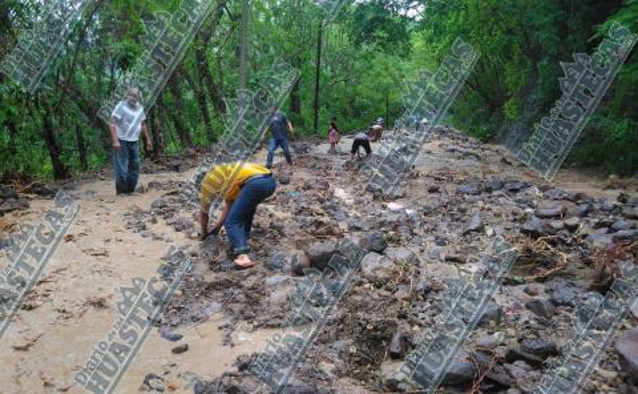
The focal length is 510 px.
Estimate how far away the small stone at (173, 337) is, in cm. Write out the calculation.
Edge pixels: (160, 334), (182, 337)
Physical size ≈ 16.9 cm
Apparent size = √((182 − 160)² + (337 − 334)²) = 22 px
Depth = focal length × physical size / apparent size = 510 × 16.9 / 22 = 391.8 cm
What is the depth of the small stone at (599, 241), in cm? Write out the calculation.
Edge pixels: (585, 239), (613, 242)
Physical size ≈ 28.9 cm
Apparent size = √((613 − 585)² + (242 − 239)²) = 28 px
Depth = focal length × physical size / apparent size = 510 × 28.9 / 28 = 526.4 cm
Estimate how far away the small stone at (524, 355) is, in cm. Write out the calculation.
Edge pixels: (506, 354), (543, 360)
Physical size ≈ 24.6 cm
Apparent size = √((543 − 506)² + (360 − 354)²) = 37 px
Depth = focal length × physical size / apparent size = 510 × 24.6 / 37 = 339.1 cm
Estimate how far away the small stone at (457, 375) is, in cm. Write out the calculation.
Edge pixels: (441, 384), (477, 369)
Physical size ≈ 23.7 cm
Apparent size = √((477 − 441)² + (384 − 369)²) = 39 px
Depth = focal length × physical size / apparent size = 510 × 23.7 / 39 = 309.9 cm
